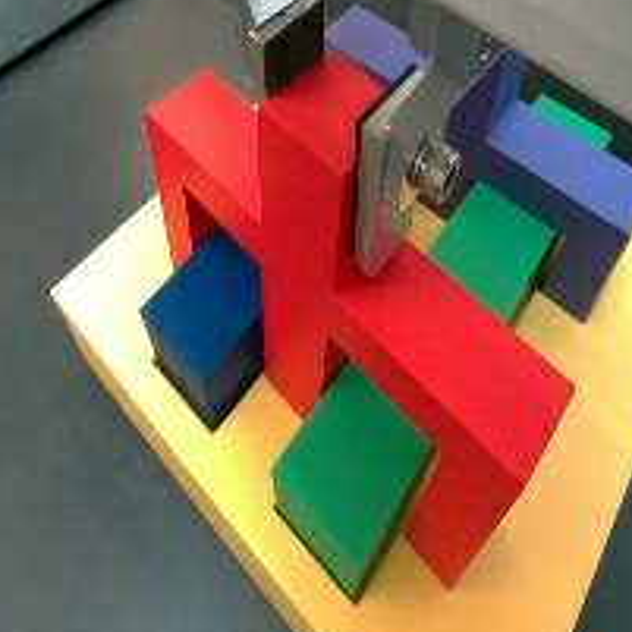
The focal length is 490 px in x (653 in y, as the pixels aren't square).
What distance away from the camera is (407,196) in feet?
0.374

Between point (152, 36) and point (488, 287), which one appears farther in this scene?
point (152, 36)

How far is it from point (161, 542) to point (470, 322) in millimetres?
167

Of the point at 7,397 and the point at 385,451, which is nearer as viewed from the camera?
the point at 385,451

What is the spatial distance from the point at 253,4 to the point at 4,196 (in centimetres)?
28.5

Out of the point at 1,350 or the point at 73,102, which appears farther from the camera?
the point at 73,102

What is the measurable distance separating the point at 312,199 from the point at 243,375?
0.283ft

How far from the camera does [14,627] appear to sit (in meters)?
0.213

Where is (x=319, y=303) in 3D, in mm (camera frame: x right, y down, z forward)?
(1, -3, 147)

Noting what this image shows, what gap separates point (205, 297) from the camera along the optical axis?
7.44 inches

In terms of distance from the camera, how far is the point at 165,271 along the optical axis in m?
0.231

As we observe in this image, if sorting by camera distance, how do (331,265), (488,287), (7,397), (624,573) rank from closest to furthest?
1. (331,265)
2. (488,287)
3. (624,573)
4. (7,397)

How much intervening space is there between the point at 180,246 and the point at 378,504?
12.0cm

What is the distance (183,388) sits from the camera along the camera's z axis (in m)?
0.200

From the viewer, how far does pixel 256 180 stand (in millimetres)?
162

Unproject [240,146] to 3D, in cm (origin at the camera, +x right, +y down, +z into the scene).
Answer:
(-2.6, -4.4, 16.9)

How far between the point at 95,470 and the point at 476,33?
9.05 inches

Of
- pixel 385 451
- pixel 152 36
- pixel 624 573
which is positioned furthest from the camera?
pixel 152 36

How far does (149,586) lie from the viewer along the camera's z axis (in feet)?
0.727

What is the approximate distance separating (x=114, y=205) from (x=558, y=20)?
309mm

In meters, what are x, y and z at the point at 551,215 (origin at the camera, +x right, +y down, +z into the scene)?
(0.098, -0.032, 0.205)

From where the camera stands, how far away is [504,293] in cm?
19.2

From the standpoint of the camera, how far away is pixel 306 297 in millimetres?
151
